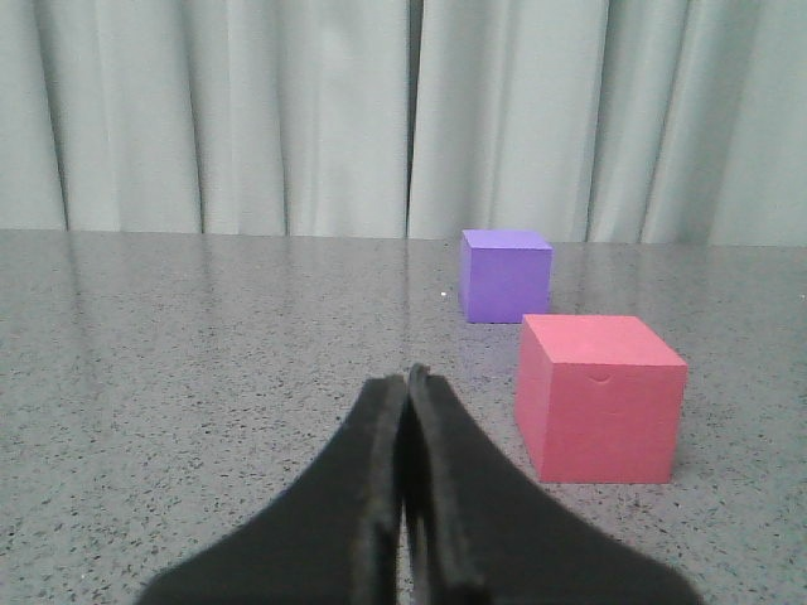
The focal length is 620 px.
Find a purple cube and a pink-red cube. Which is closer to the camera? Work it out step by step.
Purple cube: at (505, 275), depth ≈ 46.5 cm
Pink-red cube: at (598, 396), depth ≈ 27.4 cm
Comparison: 27.4 < 46.5
Closer: pink-red cube
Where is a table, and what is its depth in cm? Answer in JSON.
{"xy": [189, 377], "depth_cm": 37.9}
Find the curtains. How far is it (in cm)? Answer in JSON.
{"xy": [227, 114], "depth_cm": 68.3}
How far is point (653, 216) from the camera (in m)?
0.71
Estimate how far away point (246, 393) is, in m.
0.36
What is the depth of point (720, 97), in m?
0.67
